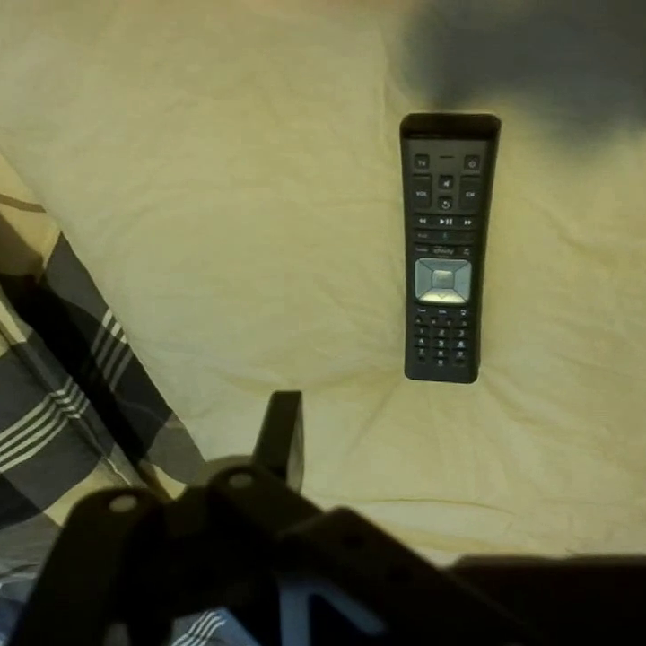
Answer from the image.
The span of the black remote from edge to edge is 4.4 centimetres.
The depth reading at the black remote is 36.5 centimetres.
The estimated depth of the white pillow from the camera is 41.5 centimetres.
